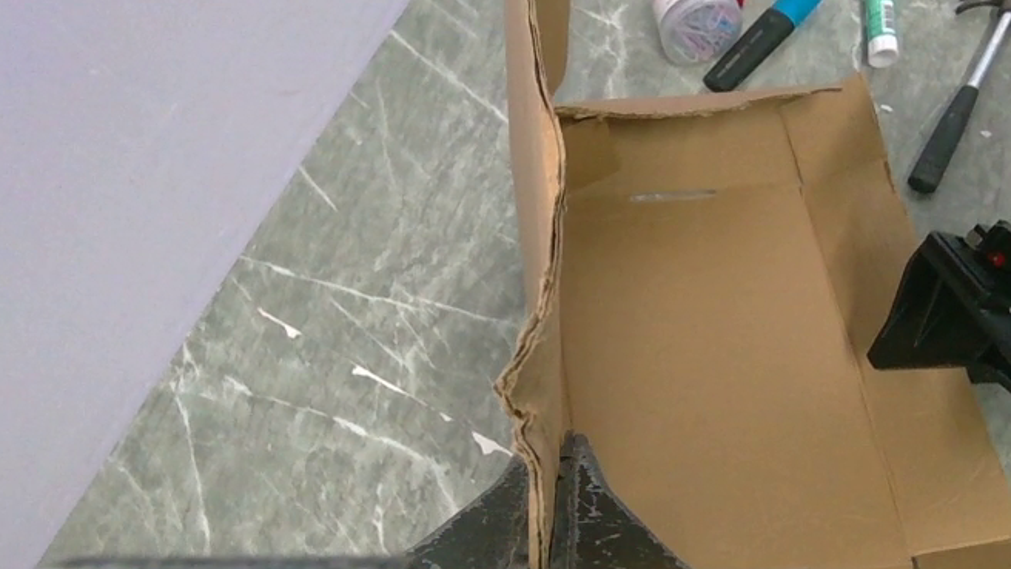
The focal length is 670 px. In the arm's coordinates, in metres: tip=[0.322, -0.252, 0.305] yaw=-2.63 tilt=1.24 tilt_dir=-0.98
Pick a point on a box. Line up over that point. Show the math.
Box: pixel (794, 460)
Spot straight below the gripper: (688, 547)
Error right in the image ≈ 0.066 m
Error up in the image ≈ 0.047 m
Image right, in the arm's axes = (cos(yaw), sin(yaw)) = (cos(-2.63), sin(-2.63)) = (-0.872, -0.490)
Image up, in the arm's axes = (-sin(yaw), cos(yaw)) = (0.490, -0.872)
Move = error right × image right + error up × image up = 0.066 × (-0.872, -0.490) + 0.047 × (0.490, -0.872) = (-0.035, -0.073) m
Goal = tip + move = (0.322, -0.252) + (-0.035, -0.073) = (0.287, -0.325) m
Distance to move = √((-0.035)² + (-0.073)²) = 0.081 m
Already lined up (within 0.02 m)? 0.081 ≥ 0.02, so no
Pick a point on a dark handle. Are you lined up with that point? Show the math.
Dark handle: pixel (939, 151)
Spot straight below the gripper: (688, 547)
Error right in the image ≈ 0.179 m
Error up in the image ≈ 0.252 m
Image right, in the arm's axes = (cos(yaw), sin(yaw)) = (cos(-2.63), sin(-2.63)) = (-0.872, -0.490)
Image up, in the arm's axes = (-sin(yaw), cos(yaw)) = (0.490, -0.872)
Move = error right × image right + error up × image up = 0.179 × (-0.872, -0.490) + 0.252 × (0.490, -0.872) = (-0.033, -0.307) m
Goal = tip + move = (0.322, -0.252) + (-0.033, -0.307) = (0.289, -0.559) m
Distance to move = √((-0.033)² + (-0.307)²) = 0.309 m
Lined up (within 0.02 m)? 0.309 ≥ 0.02, so no
